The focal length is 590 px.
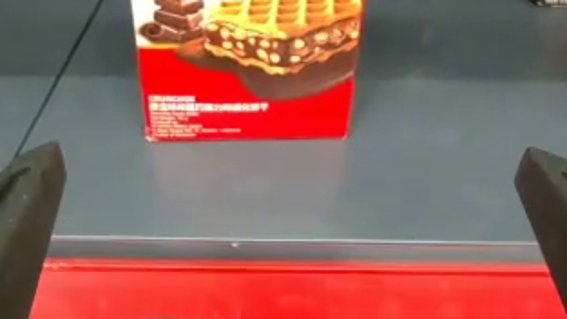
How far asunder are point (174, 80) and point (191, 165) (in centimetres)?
3.9

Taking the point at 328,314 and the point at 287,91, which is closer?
the point at 328,314

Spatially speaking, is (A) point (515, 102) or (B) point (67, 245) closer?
(B) point (67, 245)

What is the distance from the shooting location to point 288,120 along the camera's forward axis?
0.29 m

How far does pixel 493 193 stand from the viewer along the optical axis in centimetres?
26.4

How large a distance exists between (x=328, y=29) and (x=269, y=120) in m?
0.05

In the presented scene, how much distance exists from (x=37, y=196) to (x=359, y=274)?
0.474 ft

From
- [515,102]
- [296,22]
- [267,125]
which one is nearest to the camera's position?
[296,22]

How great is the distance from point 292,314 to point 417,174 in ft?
0.29

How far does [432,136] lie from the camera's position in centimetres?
30.0

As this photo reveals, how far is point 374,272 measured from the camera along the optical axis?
8.89 inches

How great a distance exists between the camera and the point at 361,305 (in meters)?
0.23

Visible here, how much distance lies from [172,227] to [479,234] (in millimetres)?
122

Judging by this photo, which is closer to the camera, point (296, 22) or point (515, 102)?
point (296, 22)

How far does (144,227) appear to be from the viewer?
239 millimetres

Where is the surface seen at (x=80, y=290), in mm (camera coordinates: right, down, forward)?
(-79, 51, 226)

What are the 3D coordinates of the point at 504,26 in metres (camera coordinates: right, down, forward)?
(0.149, -0.089, 0.414)

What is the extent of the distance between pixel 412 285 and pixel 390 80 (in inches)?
5.91

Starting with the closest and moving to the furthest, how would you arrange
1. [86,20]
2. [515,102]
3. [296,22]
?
1. [296,22]
2. [515,102]
3. [86,20]

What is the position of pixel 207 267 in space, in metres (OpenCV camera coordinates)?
(-0.029, 0.042, 0.226)

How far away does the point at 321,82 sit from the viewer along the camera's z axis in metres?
0.27

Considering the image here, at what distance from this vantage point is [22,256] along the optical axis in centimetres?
9.9

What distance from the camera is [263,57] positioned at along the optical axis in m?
0.26
